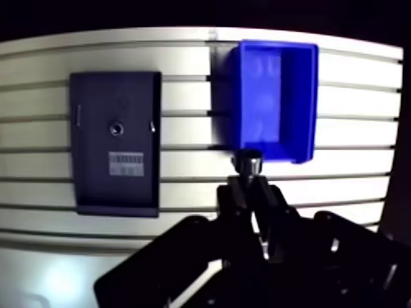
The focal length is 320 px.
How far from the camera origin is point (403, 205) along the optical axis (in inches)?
61.01

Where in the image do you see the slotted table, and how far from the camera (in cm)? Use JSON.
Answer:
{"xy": [9, 198], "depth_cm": 45.1}

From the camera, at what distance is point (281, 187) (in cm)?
48.9

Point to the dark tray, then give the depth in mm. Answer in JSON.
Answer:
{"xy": [94, 176], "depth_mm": 449}

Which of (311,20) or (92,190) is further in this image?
(311,20)

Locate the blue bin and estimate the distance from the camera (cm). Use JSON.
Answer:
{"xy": [302, 99], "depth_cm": 40.9}

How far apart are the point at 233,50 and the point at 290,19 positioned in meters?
0.915

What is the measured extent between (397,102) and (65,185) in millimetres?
570

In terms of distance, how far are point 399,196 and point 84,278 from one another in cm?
167.3

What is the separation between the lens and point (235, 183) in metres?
0.167

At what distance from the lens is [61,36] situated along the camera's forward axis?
0.395 meters

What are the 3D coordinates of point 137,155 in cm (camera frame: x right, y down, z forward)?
(-9.8, 0.2, 44.7)

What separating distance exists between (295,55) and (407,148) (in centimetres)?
142.1

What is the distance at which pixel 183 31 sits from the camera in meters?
0.412

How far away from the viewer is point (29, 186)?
44.9 centimetres

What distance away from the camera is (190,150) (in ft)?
1.505

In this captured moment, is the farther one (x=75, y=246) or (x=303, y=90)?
(x=75, y=246)

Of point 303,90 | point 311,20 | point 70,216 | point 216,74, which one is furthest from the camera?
point 311,20

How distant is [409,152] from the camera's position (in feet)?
4.775

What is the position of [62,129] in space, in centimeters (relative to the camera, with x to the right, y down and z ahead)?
(-21.1, -3.8, 43.2)
